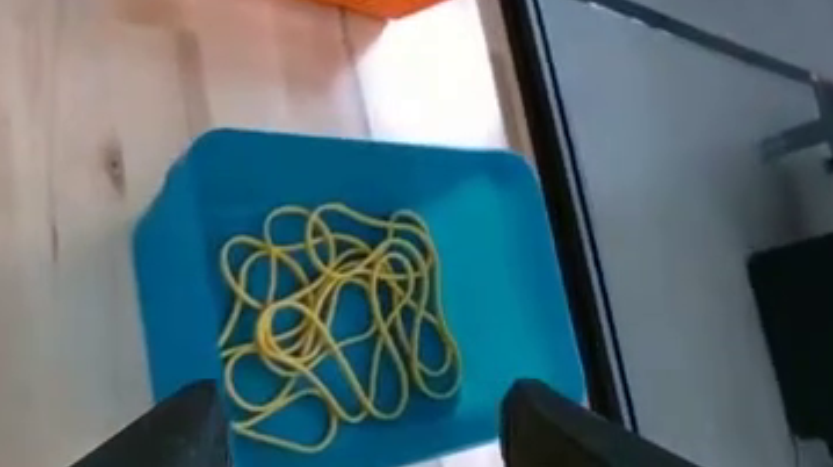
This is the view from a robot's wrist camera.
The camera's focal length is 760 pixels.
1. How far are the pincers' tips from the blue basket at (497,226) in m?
0.276
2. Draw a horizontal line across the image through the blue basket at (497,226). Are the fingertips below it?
yes
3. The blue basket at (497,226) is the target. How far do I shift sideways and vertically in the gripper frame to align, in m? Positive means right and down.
(0.082, 0.046)
